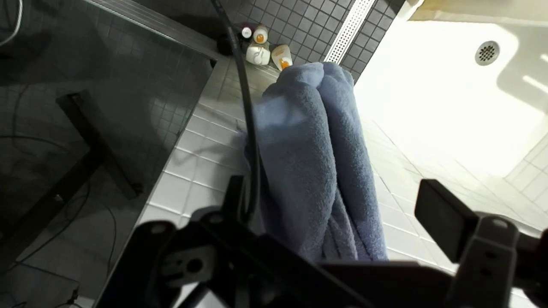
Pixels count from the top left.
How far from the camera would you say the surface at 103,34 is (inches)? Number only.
50.5
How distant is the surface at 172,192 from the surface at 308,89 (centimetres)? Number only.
30.6
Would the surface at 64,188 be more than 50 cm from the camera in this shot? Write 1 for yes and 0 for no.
1
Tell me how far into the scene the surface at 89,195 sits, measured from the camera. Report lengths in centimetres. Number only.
160.9
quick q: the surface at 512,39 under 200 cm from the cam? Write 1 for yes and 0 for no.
1
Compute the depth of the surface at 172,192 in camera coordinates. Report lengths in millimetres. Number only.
410
